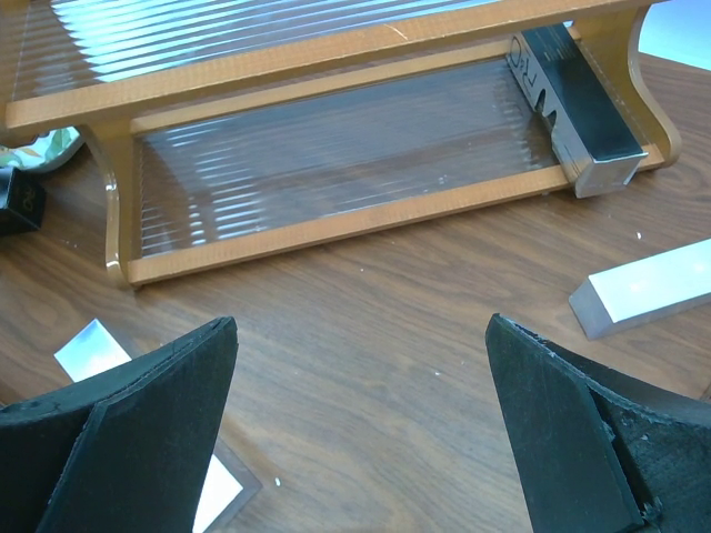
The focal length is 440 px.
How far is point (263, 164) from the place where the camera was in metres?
0.423

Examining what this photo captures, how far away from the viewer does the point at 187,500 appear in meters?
0.109

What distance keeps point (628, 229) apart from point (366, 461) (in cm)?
29.2

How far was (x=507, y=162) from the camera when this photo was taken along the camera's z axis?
407 mm

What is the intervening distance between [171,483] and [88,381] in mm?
31

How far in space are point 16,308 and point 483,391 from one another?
0.401 metres

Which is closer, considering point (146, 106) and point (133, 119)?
point (146, 106)

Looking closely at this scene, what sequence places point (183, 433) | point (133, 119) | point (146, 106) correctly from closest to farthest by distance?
point (183, 433), point (146, 106), point (133, 119)

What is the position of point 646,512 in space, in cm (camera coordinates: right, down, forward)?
(4.5, 3.8, 6.9)

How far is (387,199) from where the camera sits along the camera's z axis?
0.398 meters

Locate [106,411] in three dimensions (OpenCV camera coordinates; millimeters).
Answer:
(-45, 24, 75)

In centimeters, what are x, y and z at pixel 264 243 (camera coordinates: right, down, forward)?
(-8.2, -2.5, 36.2)

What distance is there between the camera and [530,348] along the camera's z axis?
11.2cm

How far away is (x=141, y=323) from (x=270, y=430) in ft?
0.475

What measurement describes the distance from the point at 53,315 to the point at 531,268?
409 mm

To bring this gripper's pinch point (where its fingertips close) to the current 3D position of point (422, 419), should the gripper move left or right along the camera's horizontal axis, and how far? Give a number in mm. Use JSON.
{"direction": "right", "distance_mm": 44}

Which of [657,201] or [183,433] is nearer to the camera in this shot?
[183,433]

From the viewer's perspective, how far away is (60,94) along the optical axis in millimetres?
259

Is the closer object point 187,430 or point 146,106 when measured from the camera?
point 187,430

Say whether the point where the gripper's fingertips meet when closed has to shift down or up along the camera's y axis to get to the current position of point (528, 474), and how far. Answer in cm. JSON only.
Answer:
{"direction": "down", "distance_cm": 3.5}

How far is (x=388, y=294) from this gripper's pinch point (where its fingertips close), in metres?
0.213

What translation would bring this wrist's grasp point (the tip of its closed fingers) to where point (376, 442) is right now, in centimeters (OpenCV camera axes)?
(1.0, 10.4, 16.4)

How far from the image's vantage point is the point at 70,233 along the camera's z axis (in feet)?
1.335

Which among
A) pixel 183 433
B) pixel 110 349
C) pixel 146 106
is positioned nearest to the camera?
pixel 183 433

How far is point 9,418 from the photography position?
0.210 ft

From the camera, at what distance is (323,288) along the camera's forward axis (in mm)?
368

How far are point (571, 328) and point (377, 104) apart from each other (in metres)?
0.283
